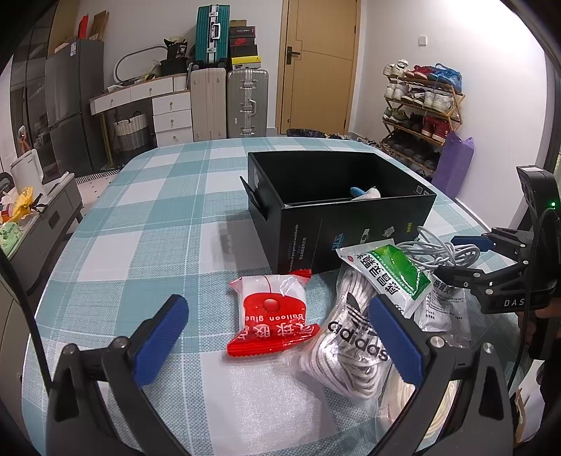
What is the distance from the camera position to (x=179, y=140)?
162.7cm

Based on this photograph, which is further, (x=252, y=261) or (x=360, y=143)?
(x=360, y=143)

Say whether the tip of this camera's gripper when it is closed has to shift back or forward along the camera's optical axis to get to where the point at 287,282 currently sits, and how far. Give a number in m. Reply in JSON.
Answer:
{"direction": "forward", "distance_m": 0.025}

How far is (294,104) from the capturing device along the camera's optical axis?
210.0 centimetres

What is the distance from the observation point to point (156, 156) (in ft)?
1.414

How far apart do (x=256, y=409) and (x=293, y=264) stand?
0.113 m

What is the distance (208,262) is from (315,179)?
16.3 cm

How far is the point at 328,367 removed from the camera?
0.104 metres

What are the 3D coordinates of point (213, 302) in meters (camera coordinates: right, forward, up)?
(-0.053, 0.161, -0.055)

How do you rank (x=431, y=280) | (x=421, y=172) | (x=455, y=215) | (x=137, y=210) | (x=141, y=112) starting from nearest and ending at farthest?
(x=431, y=280), (x=137, y=210), (x=455, y=215), (x=421, y=172), (x=141, y=112)

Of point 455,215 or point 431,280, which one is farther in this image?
point 455,215

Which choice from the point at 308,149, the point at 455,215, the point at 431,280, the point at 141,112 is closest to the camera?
the point at 431,280

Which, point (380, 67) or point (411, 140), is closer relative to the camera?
point (411, 140)

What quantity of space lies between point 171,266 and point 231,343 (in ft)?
0.345

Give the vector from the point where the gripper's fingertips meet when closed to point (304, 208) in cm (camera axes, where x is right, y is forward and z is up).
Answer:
(1.7, 1.0, 5.1)

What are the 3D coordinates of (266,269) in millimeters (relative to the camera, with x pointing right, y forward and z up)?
(-12, 193, -33)

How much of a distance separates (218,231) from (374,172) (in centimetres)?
21.6

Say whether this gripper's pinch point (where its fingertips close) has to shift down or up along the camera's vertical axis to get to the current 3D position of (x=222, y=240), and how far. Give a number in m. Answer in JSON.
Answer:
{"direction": "up", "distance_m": 0.027}

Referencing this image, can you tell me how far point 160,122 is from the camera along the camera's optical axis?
4.813 feet

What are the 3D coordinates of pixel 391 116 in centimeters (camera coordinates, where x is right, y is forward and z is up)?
(92.5, 141.4, 96.6)

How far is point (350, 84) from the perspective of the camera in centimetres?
202.6

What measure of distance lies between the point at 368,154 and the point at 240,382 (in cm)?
29.2

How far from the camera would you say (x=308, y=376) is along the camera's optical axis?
4.68 inches

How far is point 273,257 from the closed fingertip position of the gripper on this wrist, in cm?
4.7

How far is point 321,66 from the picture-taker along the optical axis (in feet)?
6.009

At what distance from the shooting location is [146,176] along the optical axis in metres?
0.344

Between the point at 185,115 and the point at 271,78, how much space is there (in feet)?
3.333
